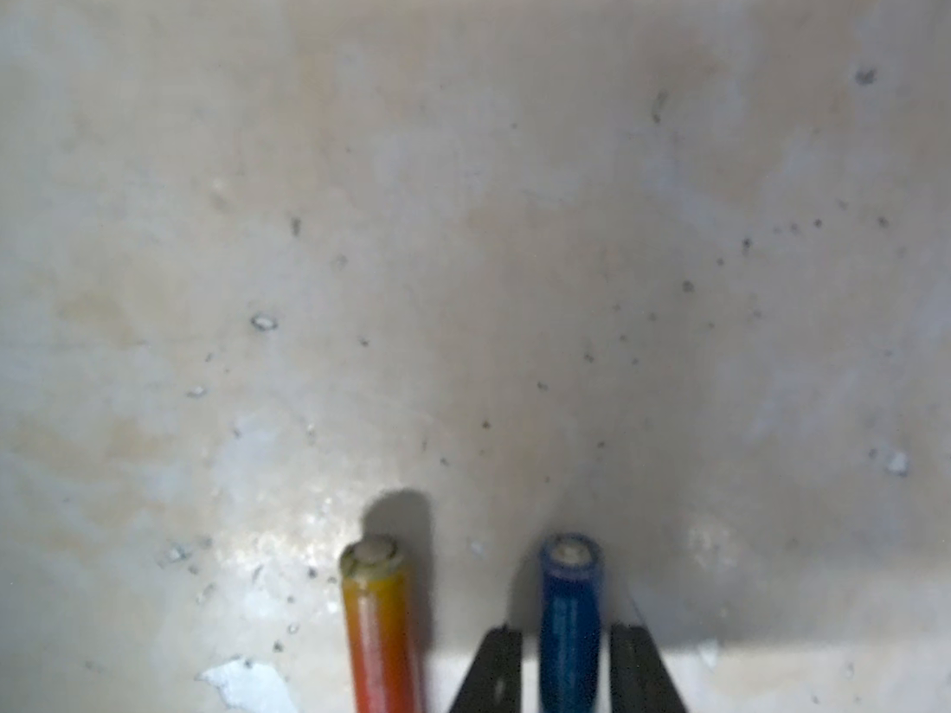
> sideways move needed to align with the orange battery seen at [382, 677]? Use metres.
Left: 0.024 m
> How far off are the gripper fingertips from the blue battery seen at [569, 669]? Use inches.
0.3 in
